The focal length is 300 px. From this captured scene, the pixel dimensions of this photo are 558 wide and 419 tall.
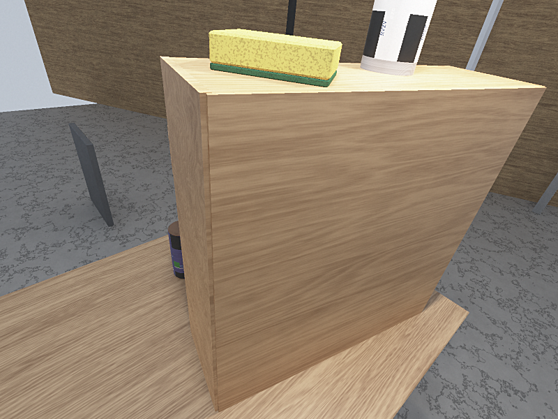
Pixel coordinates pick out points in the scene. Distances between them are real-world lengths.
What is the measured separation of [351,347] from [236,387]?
247mm

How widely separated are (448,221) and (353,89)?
33.0 centimetres

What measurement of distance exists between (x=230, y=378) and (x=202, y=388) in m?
0.103

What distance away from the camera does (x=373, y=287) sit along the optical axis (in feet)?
1.606

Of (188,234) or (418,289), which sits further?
(418,289)

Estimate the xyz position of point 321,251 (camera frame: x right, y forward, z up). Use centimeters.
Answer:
(5.2, 36.7, -5.1)

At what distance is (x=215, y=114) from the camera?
0.711 feet

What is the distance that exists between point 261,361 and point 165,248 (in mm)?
433

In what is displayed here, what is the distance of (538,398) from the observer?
1344 millimetres

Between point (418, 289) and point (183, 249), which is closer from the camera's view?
point (183, 249)

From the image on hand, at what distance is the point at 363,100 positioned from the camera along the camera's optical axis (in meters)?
0.273

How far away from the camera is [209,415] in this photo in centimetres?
46.6

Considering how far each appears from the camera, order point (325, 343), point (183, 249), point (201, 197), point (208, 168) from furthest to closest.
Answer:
point (325, 343), point (183, 249), point (201, 197), point (208, 168)

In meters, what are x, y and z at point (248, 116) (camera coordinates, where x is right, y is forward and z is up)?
(-0.023, 0.229, 0.071)

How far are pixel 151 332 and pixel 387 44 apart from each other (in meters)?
0.609

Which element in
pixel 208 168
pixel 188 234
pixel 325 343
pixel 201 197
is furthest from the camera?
pixel 325 343

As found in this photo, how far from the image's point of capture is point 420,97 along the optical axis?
1.002ft

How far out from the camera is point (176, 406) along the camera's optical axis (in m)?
0.473

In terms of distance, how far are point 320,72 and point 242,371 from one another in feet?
1.332

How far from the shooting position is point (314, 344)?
1.647ft

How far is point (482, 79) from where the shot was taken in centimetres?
41.8

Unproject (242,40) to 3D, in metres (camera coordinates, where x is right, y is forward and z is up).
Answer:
(-0.032, 0.263, 0.148)

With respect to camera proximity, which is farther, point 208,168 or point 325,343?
point 325,343
